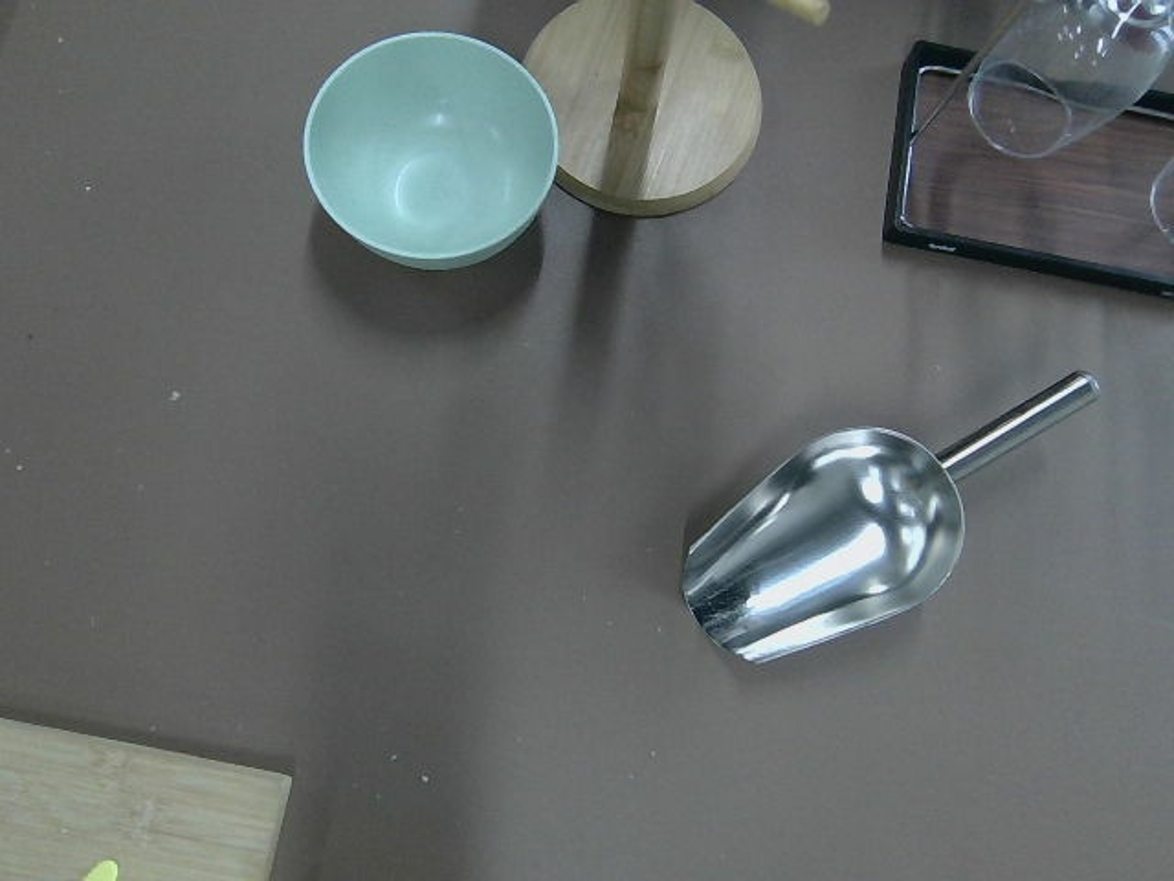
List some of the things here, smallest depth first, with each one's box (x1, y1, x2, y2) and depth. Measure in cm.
1. wooden cutting board: [0, 719, 292, 881]; 40.9 cm
2. metal scoop: [682, 373, 1099, 663]; 44.8 cm
3. clear glass cup: [969, 0, 1174, 158]; 48.6 cm
4. light green bowl: [303, 33, 558, 270]; 50.0 cm
5. wooden cutting board: [525, 0, 763, 217]; 51.2 cm
6. black tray: [882, 42, 1174, 297]; 52.4 cm

